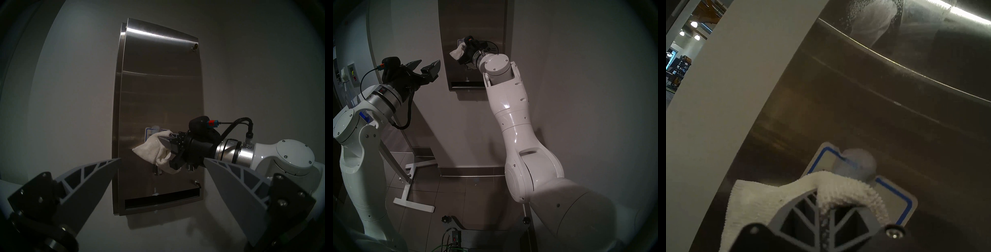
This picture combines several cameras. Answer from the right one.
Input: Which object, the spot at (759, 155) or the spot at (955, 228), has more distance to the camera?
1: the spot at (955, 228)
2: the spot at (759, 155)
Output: 2
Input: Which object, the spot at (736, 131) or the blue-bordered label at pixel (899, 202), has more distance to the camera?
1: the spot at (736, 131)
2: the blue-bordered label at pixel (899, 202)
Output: 1
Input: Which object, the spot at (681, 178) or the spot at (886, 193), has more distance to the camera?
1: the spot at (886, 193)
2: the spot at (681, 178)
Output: 2
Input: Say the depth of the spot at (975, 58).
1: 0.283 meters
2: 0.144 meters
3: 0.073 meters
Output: 2
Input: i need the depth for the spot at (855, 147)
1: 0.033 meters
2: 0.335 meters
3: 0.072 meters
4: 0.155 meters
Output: 4
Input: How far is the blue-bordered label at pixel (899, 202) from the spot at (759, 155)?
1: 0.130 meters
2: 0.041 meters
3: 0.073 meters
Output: 1
